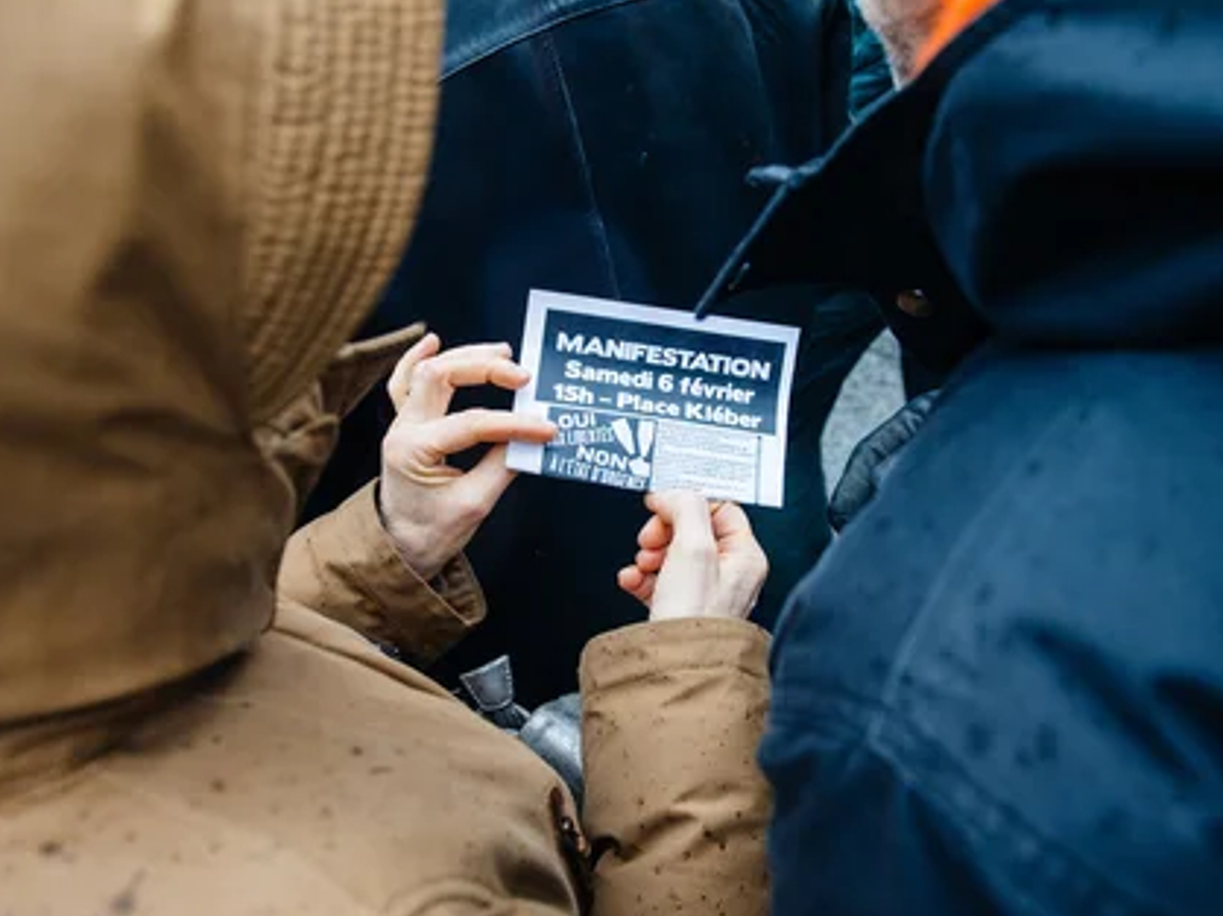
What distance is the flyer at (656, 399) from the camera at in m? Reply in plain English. Approximately 1.076 m.
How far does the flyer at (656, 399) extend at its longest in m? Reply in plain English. Somewhere around 0.146 m.
